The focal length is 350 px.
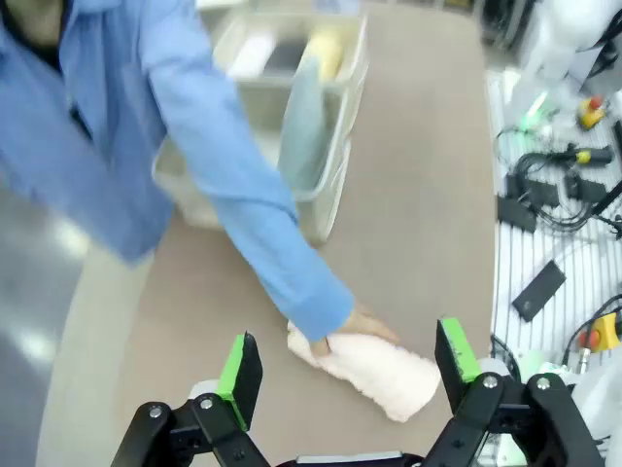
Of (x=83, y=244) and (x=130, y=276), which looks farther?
(x=83, y=244)

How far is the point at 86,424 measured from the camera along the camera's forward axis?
50.34 inches

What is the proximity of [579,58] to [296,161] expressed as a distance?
213.2 cm

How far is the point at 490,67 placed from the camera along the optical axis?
186.7 centimetres

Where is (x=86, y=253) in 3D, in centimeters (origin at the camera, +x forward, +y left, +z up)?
(168.5, 124.1, -9.0)

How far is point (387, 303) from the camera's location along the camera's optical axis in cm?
53.7

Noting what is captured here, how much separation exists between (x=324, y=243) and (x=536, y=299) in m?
0.47

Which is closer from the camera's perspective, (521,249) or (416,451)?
(416,451)

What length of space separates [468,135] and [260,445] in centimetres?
67.8

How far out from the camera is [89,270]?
5.357 ft

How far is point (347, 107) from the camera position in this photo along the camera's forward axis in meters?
0.57

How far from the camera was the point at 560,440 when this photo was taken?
0.202 feet

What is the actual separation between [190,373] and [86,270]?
1506 mm

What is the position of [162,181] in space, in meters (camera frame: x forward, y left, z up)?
(0.511, 0.228, 0.087)

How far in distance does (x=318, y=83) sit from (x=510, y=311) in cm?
57.8

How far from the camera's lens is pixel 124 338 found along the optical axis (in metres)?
1.45

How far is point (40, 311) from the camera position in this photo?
1564 mm

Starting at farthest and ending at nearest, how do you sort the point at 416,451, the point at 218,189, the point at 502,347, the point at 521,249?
the point at 521,249 > the point at 502,347 > the point at 416,451 > the point at 218,189

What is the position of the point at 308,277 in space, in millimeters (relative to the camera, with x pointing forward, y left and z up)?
(400, 1, -46)

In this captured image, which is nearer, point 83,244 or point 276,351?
point 276,351

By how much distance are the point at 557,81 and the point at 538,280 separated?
20.52 inches

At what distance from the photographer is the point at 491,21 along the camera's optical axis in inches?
75.71

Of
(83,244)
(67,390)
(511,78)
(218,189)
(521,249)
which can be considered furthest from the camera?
(83,244)
